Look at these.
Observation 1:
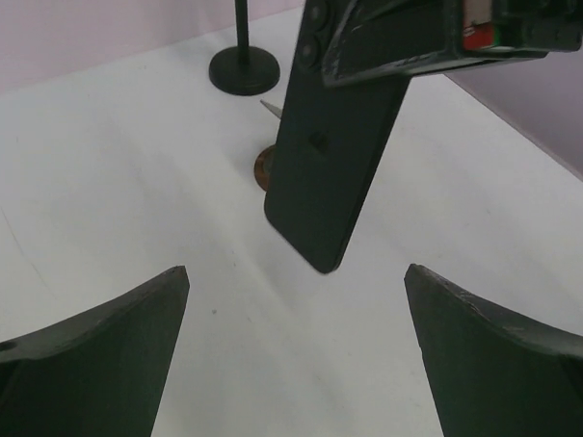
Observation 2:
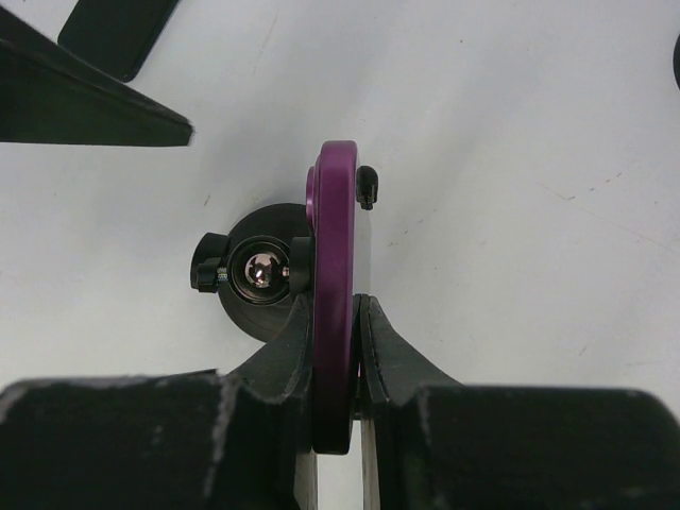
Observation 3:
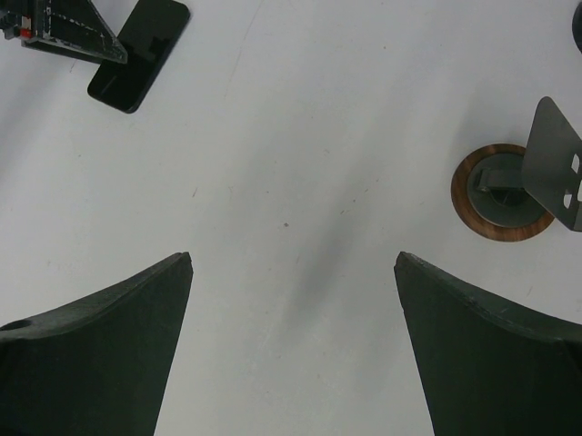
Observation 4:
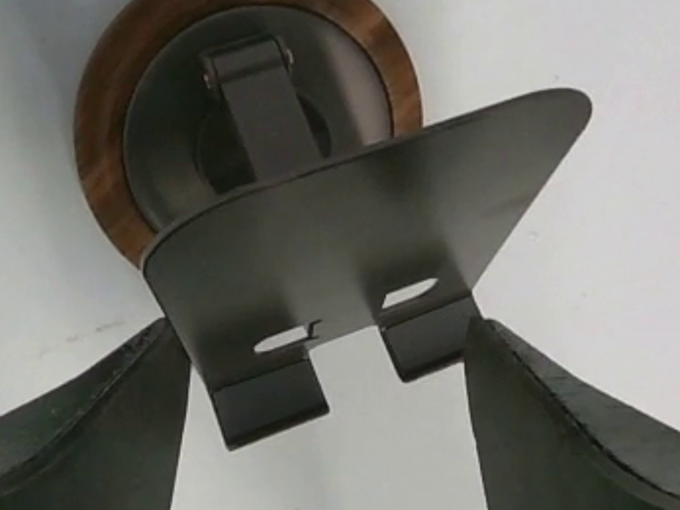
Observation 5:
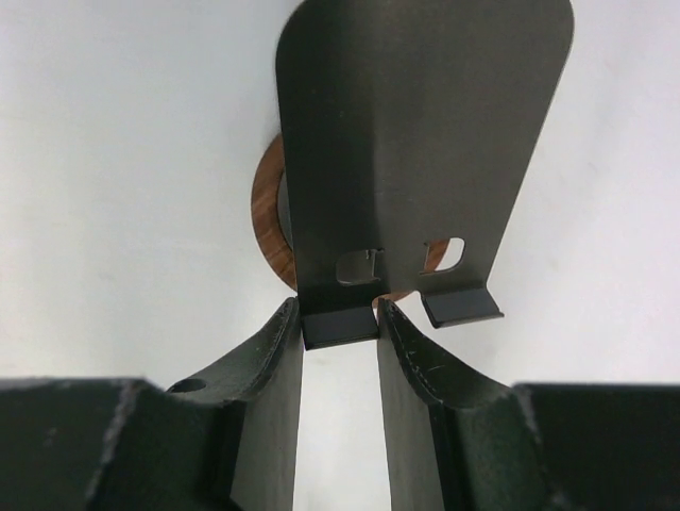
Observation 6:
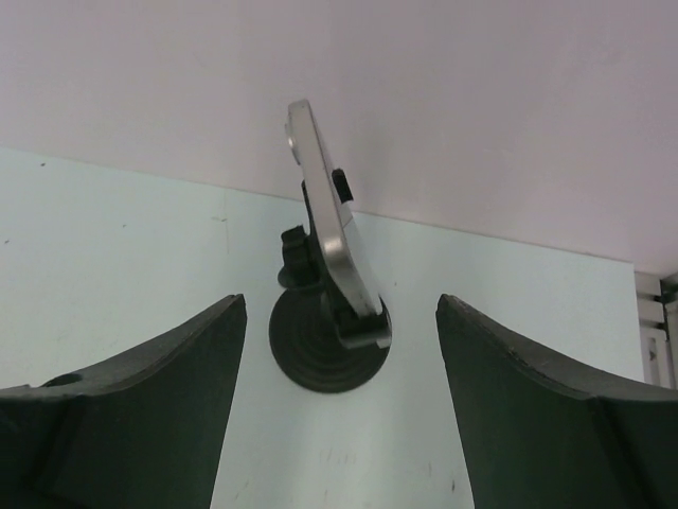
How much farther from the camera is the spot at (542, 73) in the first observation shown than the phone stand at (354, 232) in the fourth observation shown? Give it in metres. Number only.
0.458

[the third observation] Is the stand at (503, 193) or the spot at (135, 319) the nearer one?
spot at (135, 319)

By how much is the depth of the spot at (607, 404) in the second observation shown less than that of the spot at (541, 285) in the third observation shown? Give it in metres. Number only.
0.279

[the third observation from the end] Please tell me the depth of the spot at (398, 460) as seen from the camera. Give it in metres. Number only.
0.272

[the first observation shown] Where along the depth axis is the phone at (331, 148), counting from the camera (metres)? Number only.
0.193

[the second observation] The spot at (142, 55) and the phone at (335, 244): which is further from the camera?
spot at (142, 55)

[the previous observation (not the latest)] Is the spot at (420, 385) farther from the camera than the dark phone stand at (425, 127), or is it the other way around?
dark phone stand at (425, 127)

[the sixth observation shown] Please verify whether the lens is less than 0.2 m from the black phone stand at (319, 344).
Nope.

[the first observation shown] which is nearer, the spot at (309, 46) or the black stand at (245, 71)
spot at (309, 46)

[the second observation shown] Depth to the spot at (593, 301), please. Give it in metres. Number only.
0.341

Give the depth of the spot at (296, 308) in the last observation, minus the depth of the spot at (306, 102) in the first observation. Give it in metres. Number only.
0.184

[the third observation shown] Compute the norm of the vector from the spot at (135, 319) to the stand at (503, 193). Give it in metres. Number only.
0.325

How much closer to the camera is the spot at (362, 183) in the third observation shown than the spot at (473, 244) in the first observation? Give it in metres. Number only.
0.096

